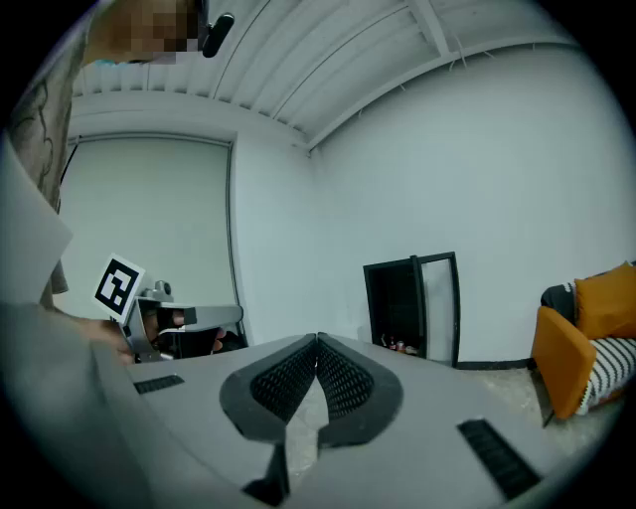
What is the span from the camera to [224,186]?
3.964 feet

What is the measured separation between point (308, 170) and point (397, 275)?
5.218 feet

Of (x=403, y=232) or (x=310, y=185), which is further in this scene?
(x=310, y=185)

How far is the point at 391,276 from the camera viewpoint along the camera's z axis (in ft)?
3.920

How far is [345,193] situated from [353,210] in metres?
0.230

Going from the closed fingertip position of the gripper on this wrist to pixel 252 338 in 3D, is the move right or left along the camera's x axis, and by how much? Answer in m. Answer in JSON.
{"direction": "left", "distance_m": 0.497}

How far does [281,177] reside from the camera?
1.456m

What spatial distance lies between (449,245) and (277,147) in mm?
1951

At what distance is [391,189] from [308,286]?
1.210 meters

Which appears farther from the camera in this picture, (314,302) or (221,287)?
(314,302)

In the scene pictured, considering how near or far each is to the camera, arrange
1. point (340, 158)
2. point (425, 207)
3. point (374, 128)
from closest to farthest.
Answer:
point (425, 207) → point (374, 128) → point (340, 158)

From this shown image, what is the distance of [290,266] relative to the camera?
1360 mm

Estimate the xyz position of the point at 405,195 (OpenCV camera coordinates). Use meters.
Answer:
(0.755, -0.528, 1.140)

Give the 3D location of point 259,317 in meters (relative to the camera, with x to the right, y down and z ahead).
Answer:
(-0.459, 0.480, 1.086)

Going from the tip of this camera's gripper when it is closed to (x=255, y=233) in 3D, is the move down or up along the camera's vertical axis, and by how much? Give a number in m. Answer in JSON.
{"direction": "up", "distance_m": 0.246}

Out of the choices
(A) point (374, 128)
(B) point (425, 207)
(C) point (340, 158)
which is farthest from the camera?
(C) point (340, 158)

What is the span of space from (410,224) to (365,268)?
57.5 centimetres

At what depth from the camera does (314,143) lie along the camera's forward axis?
1.714m

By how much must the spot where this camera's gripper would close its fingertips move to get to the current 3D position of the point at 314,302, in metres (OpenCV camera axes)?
(-0.034, 0.415, 1.368)

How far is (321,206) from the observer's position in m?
1.777

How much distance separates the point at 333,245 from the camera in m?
1.747

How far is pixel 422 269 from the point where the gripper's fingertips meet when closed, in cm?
99.6

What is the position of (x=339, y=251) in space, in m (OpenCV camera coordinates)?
(0.236, -0.060, 1.693)

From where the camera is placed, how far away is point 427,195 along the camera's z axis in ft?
3.312

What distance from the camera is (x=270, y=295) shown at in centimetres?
118.5

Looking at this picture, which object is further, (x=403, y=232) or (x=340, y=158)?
(x=340, y=158)

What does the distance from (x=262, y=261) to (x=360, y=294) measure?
1017 mm
